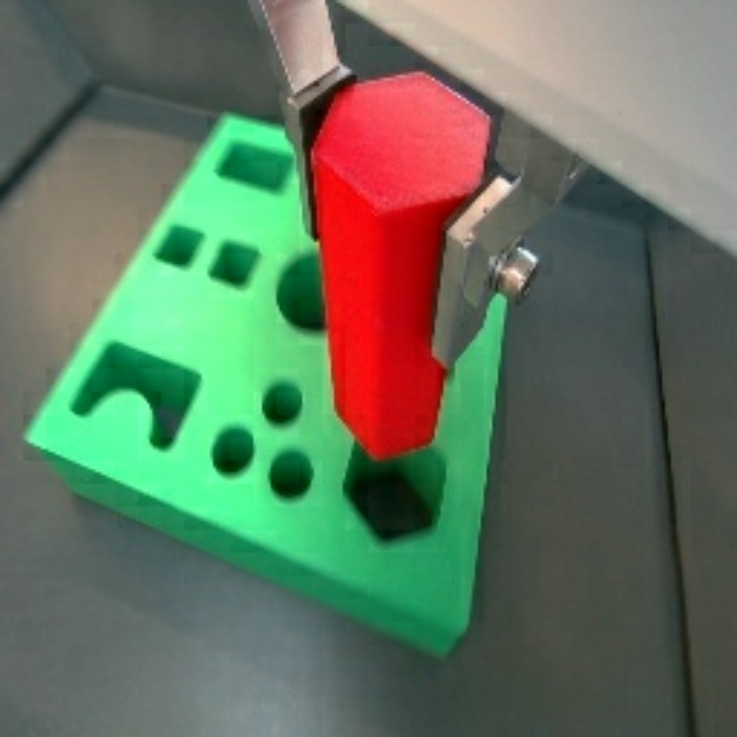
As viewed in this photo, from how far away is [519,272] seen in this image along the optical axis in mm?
110

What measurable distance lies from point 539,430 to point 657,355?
11.0 cm

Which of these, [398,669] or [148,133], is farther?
[148,133]

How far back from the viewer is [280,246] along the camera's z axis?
28.9 cm

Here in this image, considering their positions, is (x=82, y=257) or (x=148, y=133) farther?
(x=148, y=133)

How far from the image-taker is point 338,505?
0.215 meters

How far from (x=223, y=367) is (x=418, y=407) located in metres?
0.127

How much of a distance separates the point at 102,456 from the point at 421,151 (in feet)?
0.634

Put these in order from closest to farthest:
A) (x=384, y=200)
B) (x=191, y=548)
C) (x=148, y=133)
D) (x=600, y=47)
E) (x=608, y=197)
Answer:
(x=600, y=47) < (x=384, y=200) < (x=191, y=548) < (x=608, y=197) < (x=148, y=133)

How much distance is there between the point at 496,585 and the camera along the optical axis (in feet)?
0.816

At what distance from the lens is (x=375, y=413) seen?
16.0 centimetres

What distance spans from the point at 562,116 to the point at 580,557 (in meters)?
0.235

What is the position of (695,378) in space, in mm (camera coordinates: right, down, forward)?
(217, 5, 288)

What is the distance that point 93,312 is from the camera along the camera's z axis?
1.065ft

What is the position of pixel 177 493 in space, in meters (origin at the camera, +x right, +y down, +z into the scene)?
(-0.088, 0.045, 0.215)

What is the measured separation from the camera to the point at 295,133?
0.135 m

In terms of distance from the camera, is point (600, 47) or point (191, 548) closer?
point (600, 47)

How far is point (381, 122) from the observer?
0.126m

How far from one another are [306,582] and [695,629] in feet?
0.671

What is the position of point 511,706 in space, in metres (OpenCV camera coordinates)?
(0.075, 0.127, 0.223)

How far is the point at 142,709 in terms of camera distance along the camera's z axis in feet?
0.712

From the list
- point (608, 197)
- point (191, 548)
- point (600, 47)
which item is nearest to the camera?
point (600, 47)

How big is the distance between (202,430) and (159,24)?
324 millimetres
